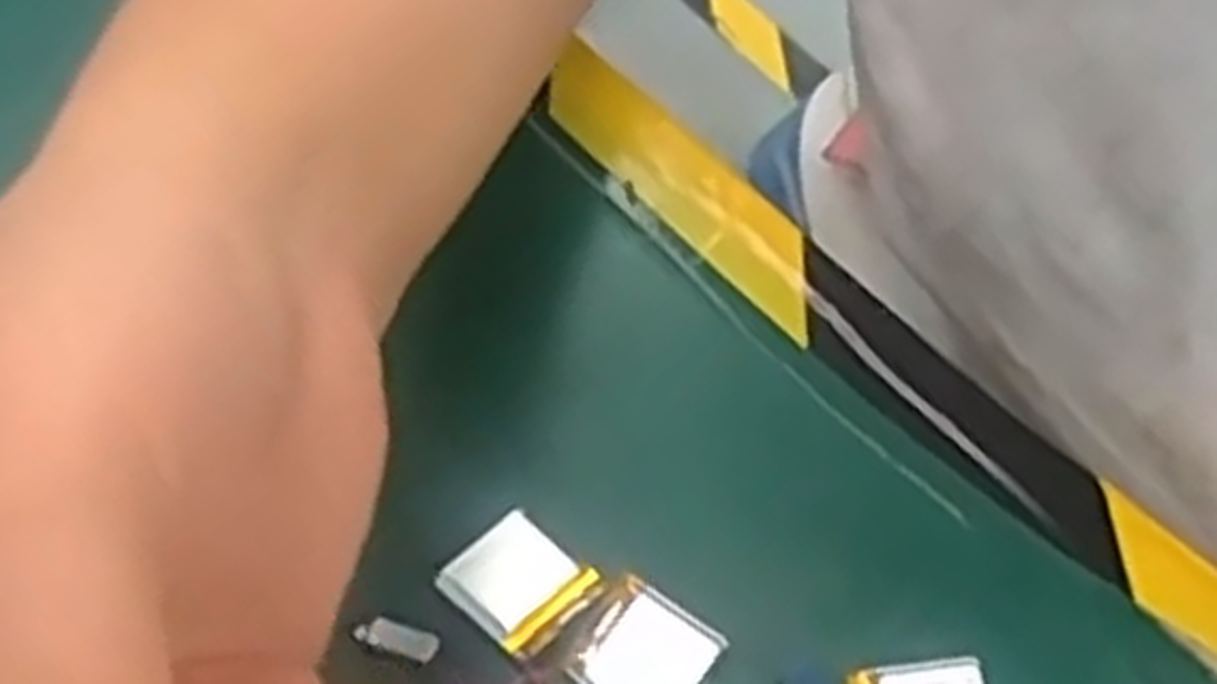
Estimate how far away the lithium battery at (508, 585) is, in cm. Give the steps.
Edge pixels: (472, 542), (564, 626)
Physical size ≈ 2.2 cm
Size in the image = √((564 - 472)² + (626 - 542)²) = 125 px
Focal length ≈ 1630 px
Depth = focal length × physical size / size in the image = 1630 × 2.2 / 125 = 28.7 cm
